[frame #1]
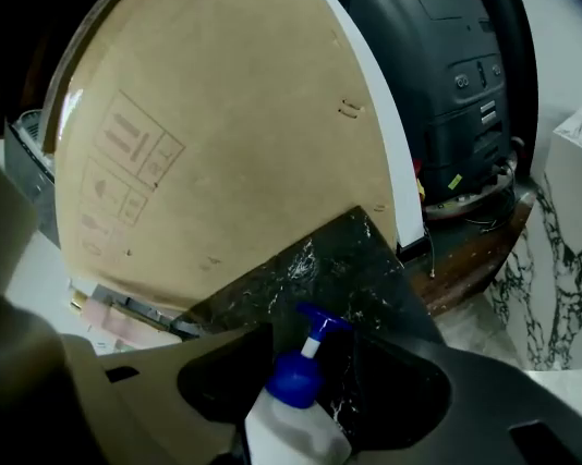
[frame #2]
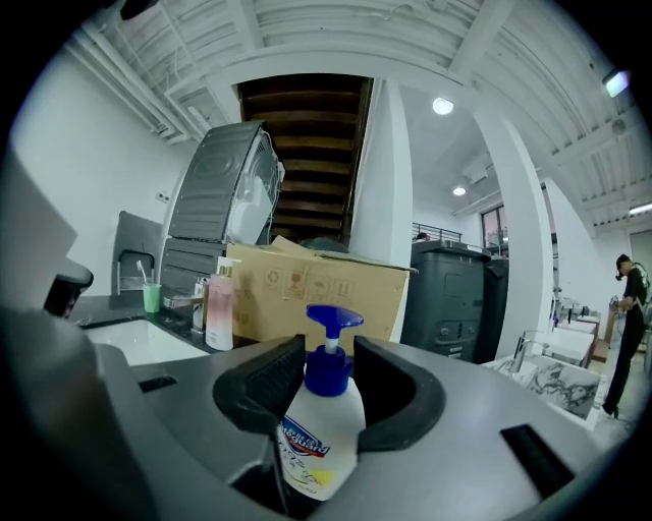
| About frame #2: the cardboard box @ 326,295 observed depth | 38.3cm |
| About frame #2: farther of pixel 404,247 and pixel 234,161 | pixel 234,161 |
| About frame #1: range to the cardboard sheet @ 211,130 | 10.5cm |
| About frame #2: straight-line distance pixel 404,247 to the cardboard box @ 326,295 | 43.8cm |
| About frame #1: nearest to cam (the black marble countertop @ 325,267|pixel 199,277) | the black marble countertop @ 325,267 |
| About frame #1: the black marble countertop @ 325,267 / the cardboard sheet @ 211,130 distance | 14.7cm |
